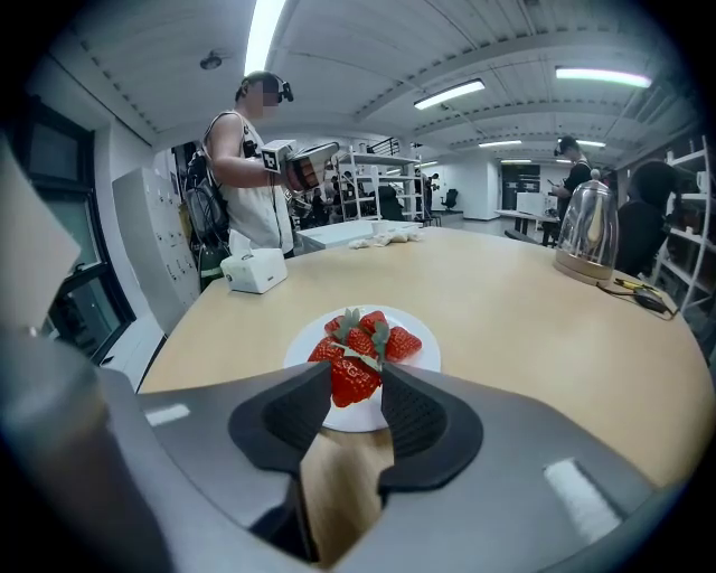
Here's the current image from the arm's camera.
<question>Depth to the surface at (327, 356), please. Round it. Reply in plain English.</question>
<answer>Measured from the camera, the surface at (327, 356) is 14 cm away.</answer>
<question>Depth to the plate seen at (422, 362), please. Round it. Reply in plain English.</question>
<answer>Measured from the camera, the plate seen at (422, 362) is 14 cm away.</answer>
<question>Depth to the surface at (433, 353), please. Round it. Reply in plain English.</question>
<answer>Measured from the camera, the surface at (433, 353) is 14 cm away.</answer>
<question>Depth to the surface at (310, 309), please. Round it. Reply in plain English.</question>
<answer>Measured from the camera, the surface at (310, 309) is 26 cm away.</answer>
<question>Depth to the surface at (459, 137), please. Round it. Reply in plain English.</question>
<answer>Measured from the camera, the surface at (459, 137) is 336 cm away.</answer>
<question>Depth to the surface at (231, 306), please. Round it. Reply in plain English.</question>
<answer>Measured from the camera, the surface at (231, 306) is 30 cm away.</answer>
